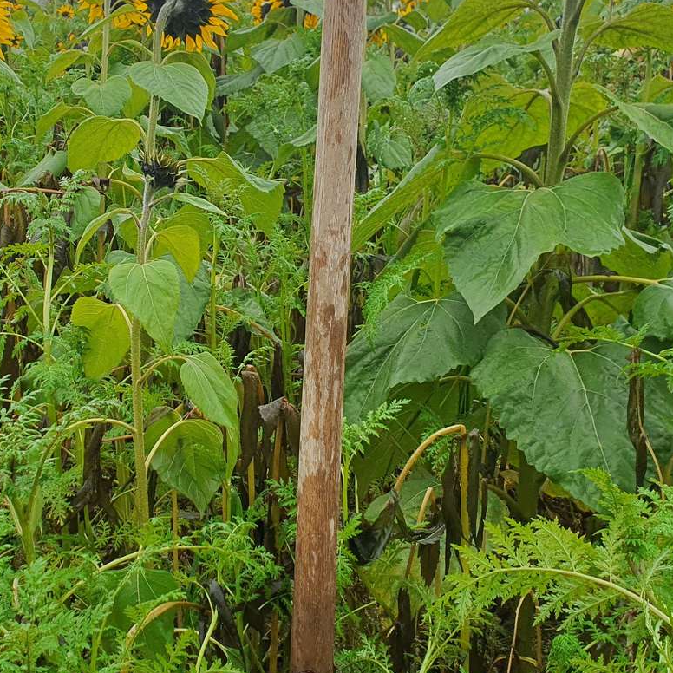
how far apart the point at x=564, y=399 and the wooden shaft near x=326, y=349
Straight-line distance, the point at x=564, y=399 to the wooden shaft near x=326, y=349: 30.1 cm.
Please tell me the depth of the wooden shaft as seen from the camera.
The camera depth at the wooden shaft is 101.8 cm.
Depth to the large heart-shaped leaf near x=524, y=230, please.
The range from the camera to the large heart-shaped leaf near x=524, y=230 is 120.0 cm.
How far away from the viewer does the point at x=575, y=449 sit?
Along the camera's viewing axis, the point at x=575, y=449 is 119.1 cm out.
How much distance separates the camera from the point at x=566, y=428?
The z-distance from the camera to the point at x=566, y=428 is 119.9 cm.
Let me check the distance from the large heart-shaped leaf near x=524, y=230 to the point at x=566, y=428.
The point at x=566, y=428 lies at a distance from the large heart-shaped leaf near x=524, y=230 of about 17.8 cm.
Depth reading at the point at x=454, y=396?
Seen from the camera, the point at x=454, y=396 lies at a depth of 136.1 cm.
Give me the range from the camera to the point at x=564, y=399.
The estimated depth of the point at x=564, y=399 from the camera is 120.6 cm.
